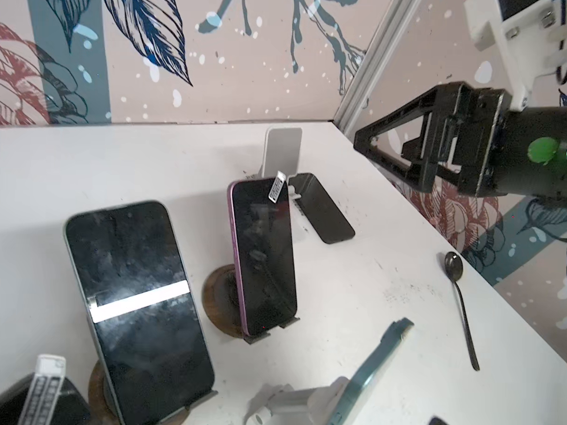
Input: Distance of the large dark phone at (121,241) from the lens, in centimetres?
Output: Around 22.0 cm.
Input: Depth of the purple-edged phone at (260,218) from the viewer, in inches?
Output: Estimated at 12.1 in.
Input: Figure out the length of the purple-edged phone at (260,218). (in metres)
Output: 0.142 m, roughly.
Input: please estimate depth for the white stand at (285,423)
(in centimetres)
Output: Around 30.6 cm.
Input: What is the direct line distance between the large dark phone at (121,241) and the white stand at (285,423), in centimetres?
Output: Somewhere around 22.0 cm.
